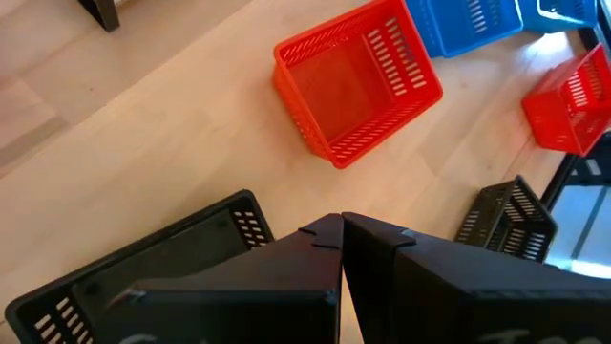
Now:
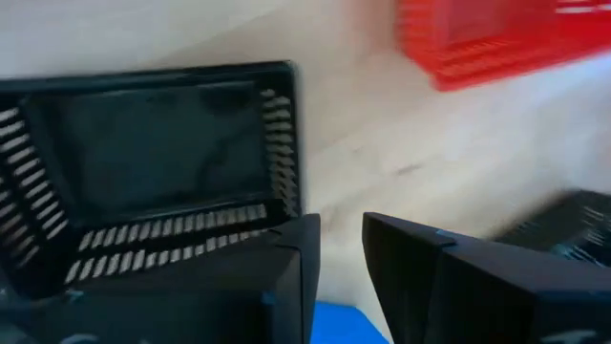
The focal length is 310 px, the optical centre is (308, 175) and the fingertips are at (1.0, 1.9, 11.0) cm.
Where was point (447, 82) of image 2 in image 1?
[343, 161]
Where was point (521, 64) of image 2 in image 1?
[388, 130]
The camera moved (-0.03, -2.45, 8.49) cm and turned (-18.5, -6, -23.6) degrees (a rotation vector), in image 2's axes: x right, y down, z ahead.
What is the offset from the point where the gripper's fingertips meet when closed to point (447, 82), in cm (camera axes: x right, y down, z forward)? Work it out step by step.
Match in image 1: (343, 161)
Lens distortion: small
With the camera's turn undone = (343, 161) rotated by (18.5, 6, 23.6) degrees = (403, 81)
Parallax in x = 403 − 447 = -44 px
Pixels from centre = 403 − 308 = 95 px
Depth = (focal length × move right − pixels from centre × move ahead) / parallax = (310 × (-0.03) − 95 × 8.49) / (-44) = (-9.3 − 806.55) / (-44) = -815.85 / (-44) = 18.5 cm
Right of the camera = (x − centre x) × depth / focal length = (447 − 308) × 18.5 / 310 = 8.3 cm
Down from the camera = (y − centre y) × depth / focal length = (82 − 175) × 18.5 / 310 = -5.5 cm
Offset = (right, down, depth) − fingertips = (8.3, -5.5, 18.5) − (1.0, 1.9, 11.0) = (7.3, -7.4, 7.5) cm
Between the fingers? no
